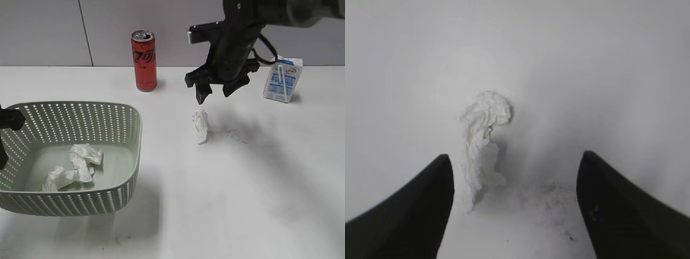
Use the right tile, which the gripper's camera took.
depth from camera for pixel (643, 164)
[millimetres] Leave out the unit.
198
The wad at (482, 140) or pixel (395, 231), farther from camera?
wad at (482, 140)
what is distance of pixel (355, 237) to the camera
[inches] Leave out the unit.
2.5
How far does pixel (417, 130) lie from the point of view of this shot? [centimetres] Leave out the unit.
19.7
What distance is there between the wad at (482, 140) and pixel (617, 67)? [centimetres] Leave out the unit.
11.3
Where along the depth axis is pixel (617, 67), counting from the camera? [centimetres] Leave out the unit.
19.6
